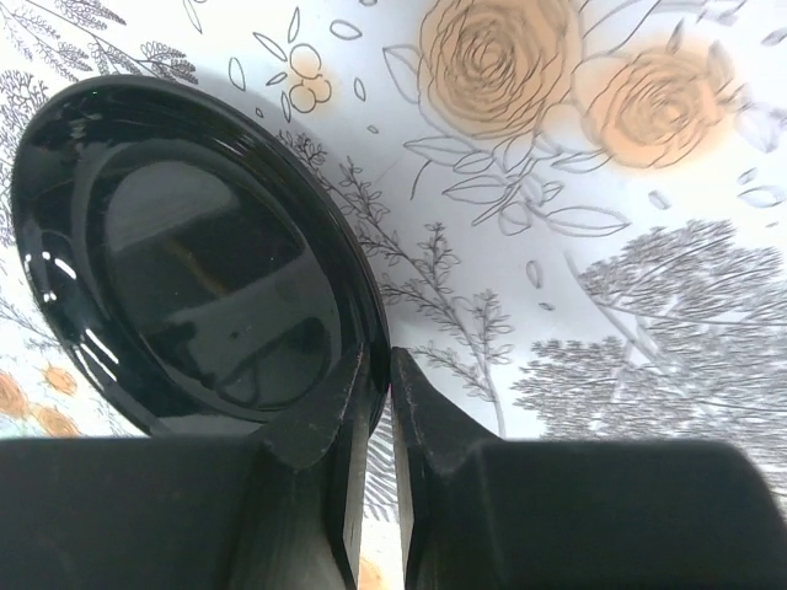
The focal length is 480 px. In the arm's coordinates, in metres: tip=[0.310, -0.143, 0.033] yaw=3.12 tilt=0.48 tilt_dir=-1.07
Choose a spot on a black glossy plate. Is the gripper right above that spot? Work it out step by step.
Black glossy plate: at (201, 279)
Spot straight below the gripper: (379, 357)
Offset right in the image ≈ -0.071 m
Offset up in the image ≈ 0.011 m
Image right, in the arm's axes = (cos(yaw), sin(yaw)) = (cos(3.12), sin(3.12)) = (-1.000, 0.022)
Image up, in the arm's axes = (-sin(yaw), cos(yaw)) = (-0.022, -1.000)
Move = offset right × image right + offset up × image up = -0.071 × (-1.000, 0.022) + 0.011 × (-0.022, -1.000) = (0.071, -0.013) m
Target = tip + move = (0.310, -0.143) + (0.071, -0.013) = (0.381, -0.156) m
Length of the move = √(0.071² + (-0.013)²) = 0.072 m
Lined up (within 0.02 m)? 0.072 ≥ 0.02, so no
